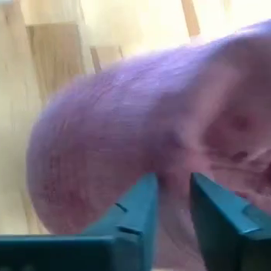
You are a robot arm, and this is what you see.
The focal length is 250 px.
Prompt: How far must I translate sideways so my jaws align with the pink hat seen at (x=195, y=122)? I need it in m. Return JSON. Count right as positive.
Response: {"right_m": 0.007}

